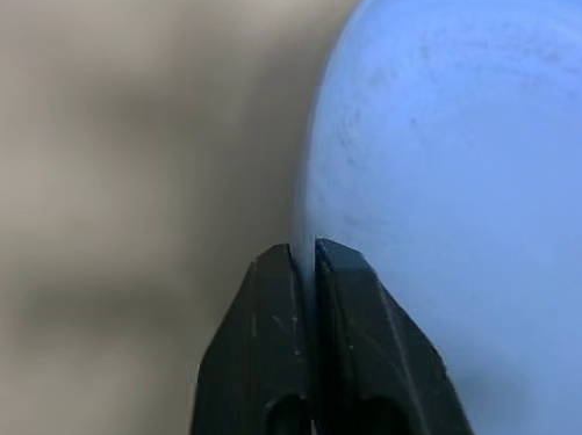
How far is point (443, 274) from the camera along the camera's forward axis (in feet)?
0.41

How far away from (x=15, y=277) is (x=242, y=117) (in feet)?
0.22

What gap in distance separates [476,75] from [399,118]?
0.123 feet

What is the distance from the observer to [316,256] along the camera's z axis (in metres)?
0.09

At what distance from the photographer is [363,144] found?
0.12 m

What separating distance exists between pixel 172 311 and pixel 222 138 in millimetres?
46

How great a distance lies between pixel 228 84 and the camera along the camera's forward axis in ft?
0.41

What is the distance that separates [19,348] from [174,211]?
0.04 m

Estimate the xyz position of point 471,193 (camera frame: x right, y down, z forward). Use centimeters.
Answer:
(5.3, -0.7, 13.9)

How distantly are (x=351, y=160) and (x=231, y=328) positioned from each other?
0.219 feet

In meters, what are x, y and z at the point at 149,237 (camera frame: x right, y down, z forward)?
(-0.033, 0.005, 0.105)

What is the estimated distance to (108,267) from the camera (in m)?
0.10

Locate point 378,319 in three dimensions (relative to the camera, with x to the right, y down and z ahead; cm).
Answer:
(1.3, 1.6, 7.1)

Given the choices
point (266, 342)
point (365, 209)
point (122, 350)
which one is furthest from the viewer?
point (365, 209)

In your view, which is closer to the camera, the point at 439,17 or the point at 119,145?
the point at 119,145

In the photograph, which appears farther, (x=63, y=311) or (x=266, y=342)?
(x=63, y=311)

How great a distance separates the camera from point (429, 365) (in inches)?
2.57

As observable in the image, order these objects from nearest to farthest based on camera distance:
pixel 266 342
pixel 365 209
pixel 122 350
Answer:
pixel 266 342 < pixel 122 350 < pixel 365 209

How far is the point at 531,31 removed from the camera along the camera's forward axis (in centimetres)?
16.2

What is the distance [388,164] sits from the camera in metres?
0.13

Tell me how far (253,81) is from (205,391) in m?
0.09

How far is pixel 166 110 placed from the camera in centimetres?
11.8
